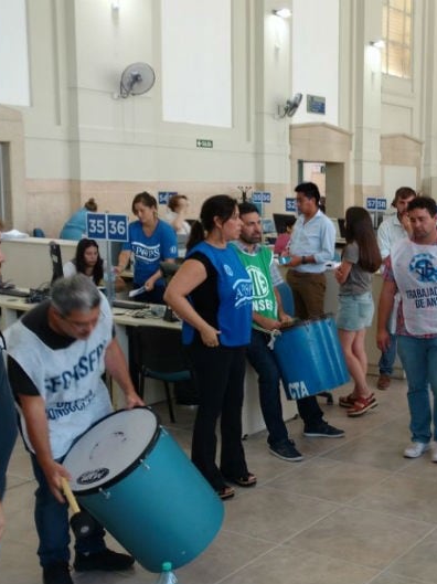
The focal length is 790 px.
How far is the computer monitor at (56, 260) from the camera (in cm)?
591.4
